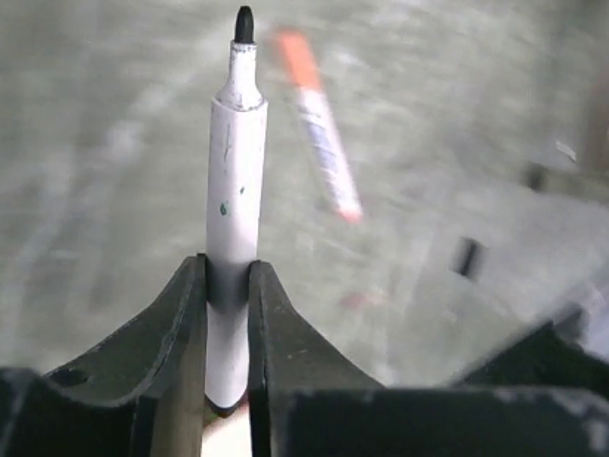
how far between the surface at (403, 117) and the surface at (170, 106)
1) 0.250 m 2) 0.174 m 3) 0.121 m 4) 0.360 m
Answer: 2
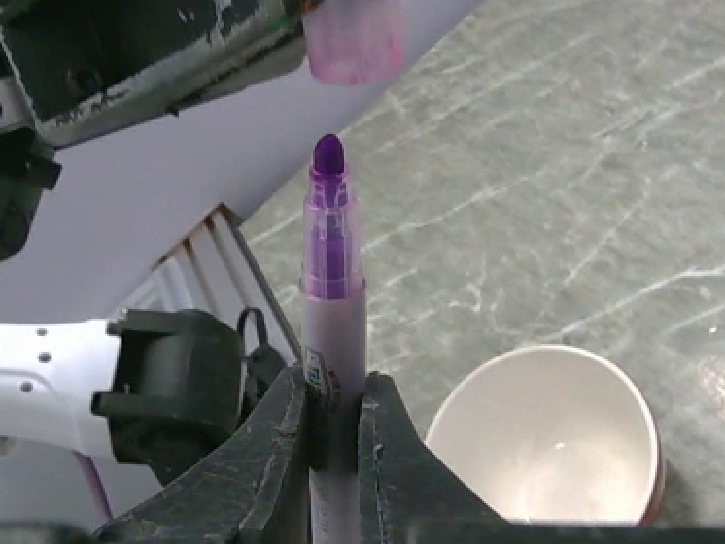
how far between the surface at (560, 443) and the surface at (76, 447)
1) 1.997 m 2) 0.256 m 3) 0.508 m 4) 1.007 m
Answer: 2
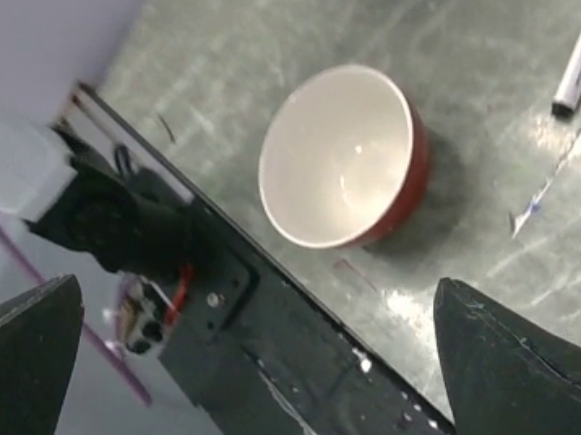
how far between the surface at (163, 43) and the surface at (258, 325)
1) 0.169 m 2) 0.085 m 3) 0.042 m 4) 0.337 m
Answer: 4
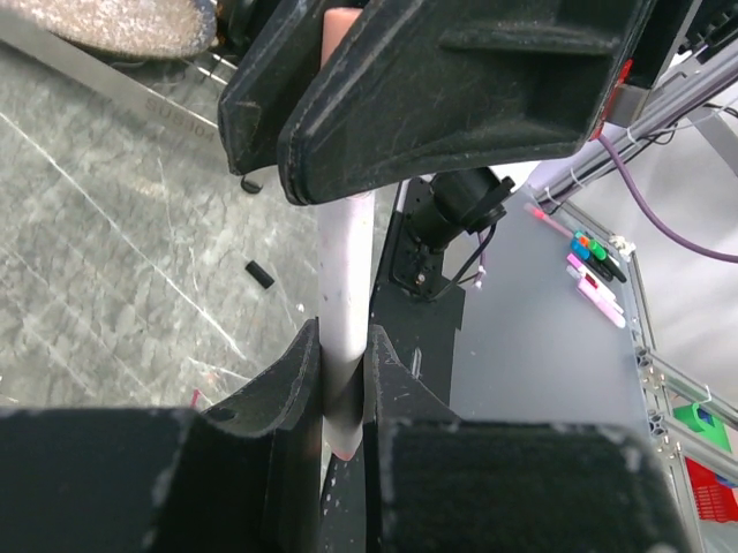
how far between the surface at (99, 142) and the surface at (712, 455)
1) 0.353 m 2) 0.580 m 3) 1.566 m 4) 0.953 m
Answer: 4
